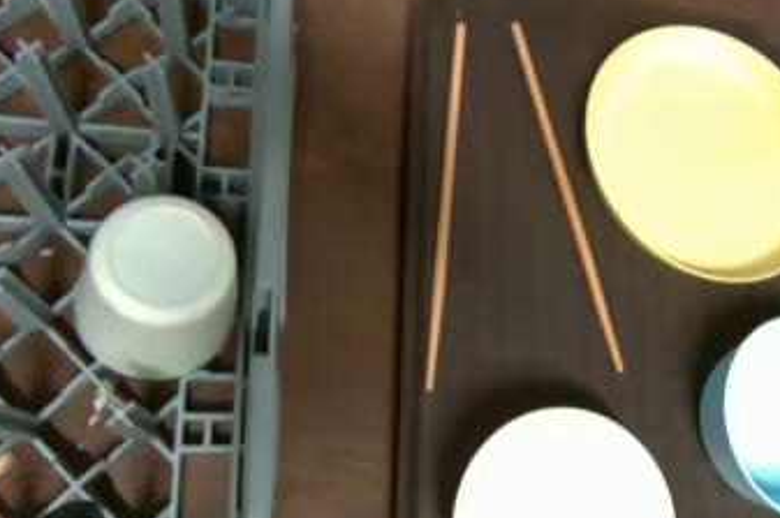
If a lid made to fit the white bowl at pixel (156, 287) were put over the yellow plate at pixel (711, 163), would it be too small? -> Yes.
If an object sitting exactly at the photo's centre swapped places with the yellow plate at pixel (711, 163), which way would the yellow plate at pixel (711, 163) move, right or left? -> Left.
